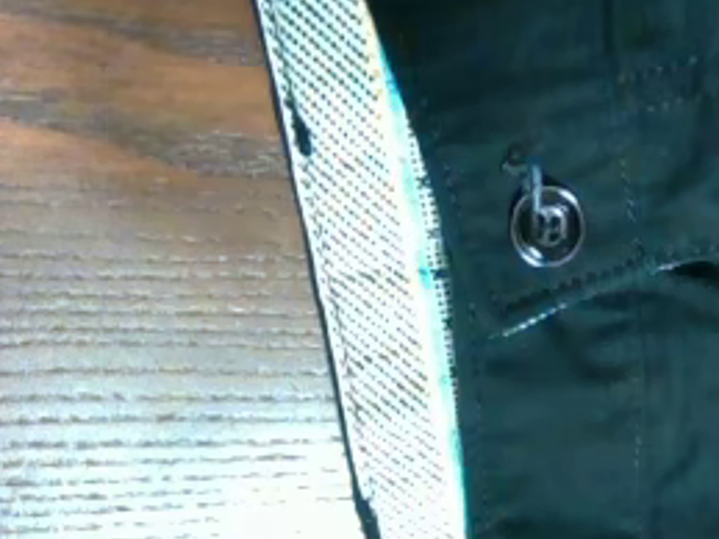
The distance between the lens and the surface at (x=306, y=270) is 17.7cm.
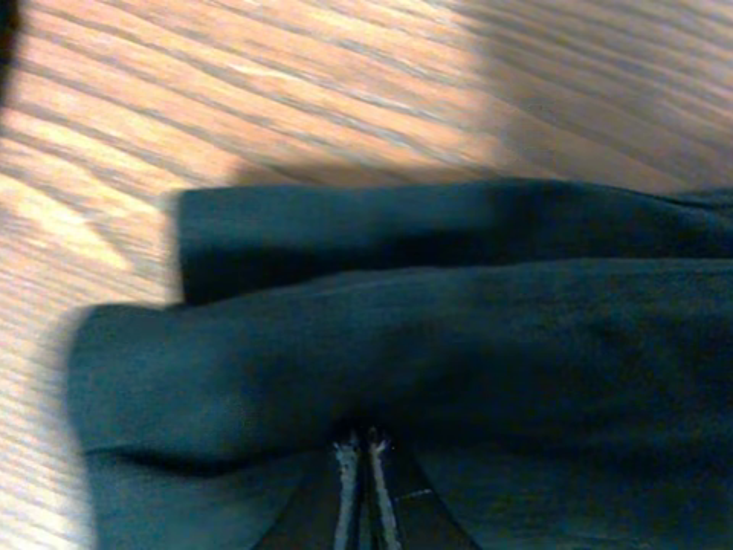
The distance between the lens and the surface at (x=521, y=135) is 13.9cm.
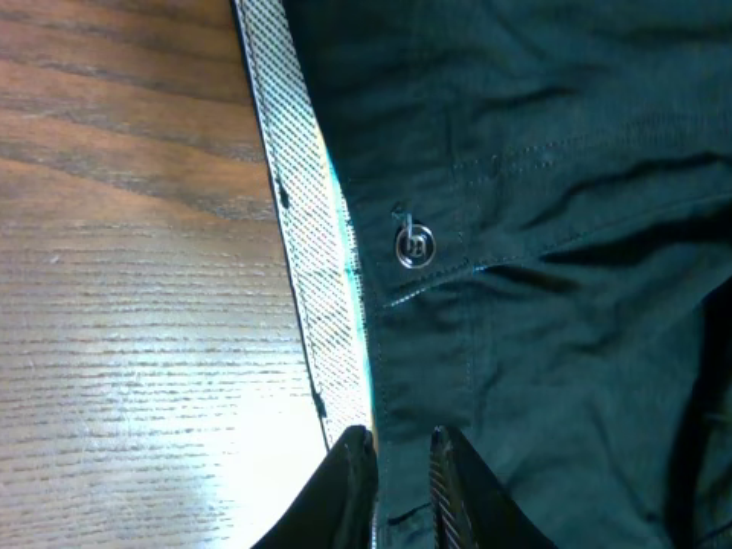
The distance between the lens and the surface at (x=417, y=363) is 18.8cm.
